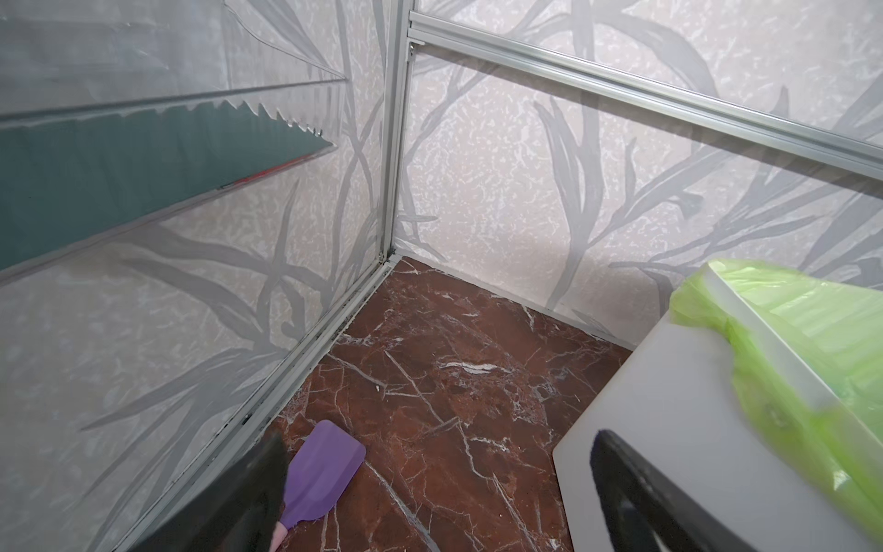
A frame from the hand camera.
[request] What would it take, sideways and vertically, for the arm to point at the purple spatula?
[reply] Needs 128 mm to the left and 255 mm down to point at the purple spatula.
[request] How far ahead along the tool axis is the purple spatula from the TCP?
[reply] Still 170 mm.
